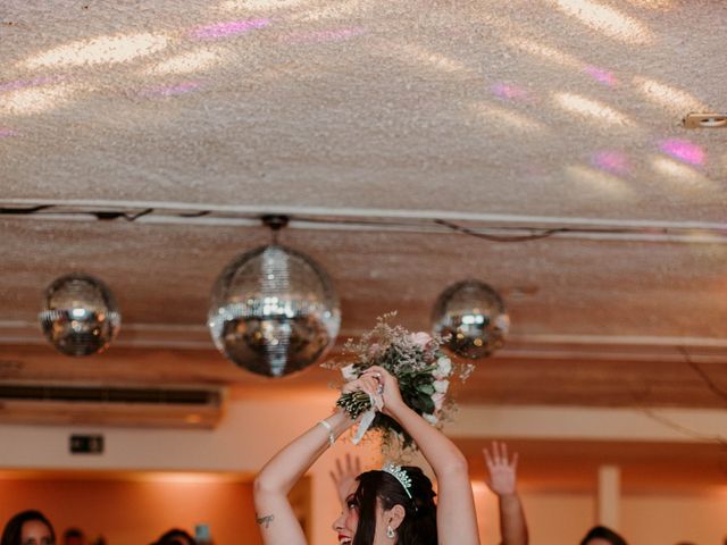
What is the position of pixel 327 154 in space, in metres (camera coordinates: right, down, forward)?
(-0.09, -0.31, 3.50)

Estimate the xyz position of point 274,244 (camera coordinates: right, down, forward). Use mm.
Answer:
(-271, -85, 4055)

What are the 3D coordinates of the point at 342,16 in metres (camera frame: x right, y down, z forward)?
(-0.04, -0.50, 2.60)

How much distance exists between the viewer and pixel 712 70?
286 cm

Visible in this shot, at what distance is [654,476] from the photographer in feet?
30.6

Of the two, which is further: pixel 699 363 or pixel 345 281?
pixel 699 363

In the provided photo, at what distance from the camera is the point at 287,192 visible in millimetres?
3869

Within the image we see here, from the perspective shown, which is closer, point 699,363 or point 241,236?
point 241,236

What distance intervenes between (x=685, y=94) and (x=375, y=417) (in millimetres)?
1037

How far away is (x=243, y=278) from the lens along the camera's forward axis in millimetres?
3766

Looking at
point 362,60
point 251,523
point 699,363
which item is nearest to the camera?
point 362,60

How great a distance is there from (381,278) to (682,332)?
1577 millimetres

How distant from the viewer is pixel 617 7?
8.35 feet

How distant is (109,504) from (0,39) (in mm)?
6833

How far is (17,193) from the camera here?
3850 millimetres

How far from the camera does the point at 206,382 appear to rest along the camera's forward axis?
287 inches

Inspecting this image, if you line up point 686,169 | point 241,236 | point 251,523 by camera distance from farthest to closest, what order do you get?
point 251,523 → point 241,236 → point 686,169

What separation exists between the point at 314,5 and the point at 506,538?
1.84 m

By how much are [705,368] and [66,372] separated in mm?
3296

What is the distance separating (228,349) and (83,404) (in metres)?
3.65

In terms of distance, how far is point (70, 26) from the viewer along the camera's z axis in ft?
8.66

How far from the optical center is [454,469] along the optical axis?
2451 millimetres

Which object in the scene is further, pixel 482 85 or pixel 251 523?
pixel 251 523
